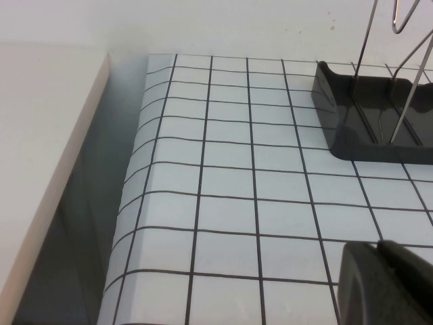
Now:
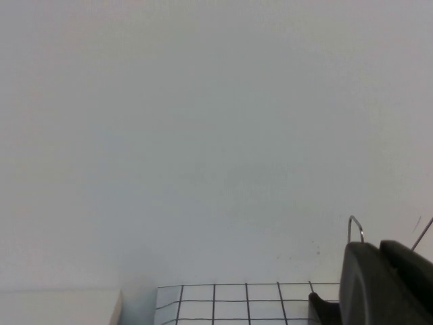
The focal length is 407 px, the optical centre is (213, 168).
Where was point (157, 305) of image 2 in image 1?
[149, 70]
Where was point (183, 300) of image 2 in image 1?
[176, 66]
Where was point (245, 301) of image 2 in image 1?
[244, 72]
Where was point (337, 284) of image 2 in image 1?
[349, 64]
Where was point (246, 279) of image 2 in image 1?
[247, 53]
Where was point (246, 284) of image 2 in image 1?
[247, 58]
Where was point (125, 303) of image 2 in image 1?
[113, 68]
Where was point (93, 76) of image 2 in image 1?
out of view
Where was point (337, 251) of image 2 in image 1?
[354, 26]
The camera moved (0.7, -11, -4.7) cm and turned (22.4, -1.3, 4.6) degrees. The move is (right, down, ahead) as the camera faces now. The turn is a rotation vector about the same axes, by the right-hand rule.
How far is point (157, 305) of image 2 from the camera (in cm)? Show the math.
Same point in image 1: (149, 70)
Lens distortion: small
Corrected for the turn = (149, 70) rotated by (-22.4, 1.3, -4.6) degrees = (158, 236)
Shift in y = 236 - 305 = -69 px
Pixels from centre = 236 - 168 = 68 px
Depth = (focal length × move down - pixels from centre × move ahead) / shift = (407 × (-11) - 68 × (-4.7)) / (-69) = (-4477 - (-319.6)) / (-69) = -4157.4 / (-69) = 60.3 cm
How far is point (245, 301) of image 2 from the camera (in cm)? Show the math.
Same point in image 1: (244, 72)
Lens distortion: small
Corrected for the turn = (244, 72) rotated by (-22.4, 1.3, -4.6) degrees = (252, 231)
Shift in y = 231 - 301 = -70 px
Pixels from centre = 231 - 168 = 63 px
Depth = (focal length × move down - pixels from centre × move ahead) / shift = (407 × (-11) - 63 × (-4.7)) / (-70) = (-4477 - (-296.1)) / (-70) = -4180.9 / (-70) = 59.7 cm
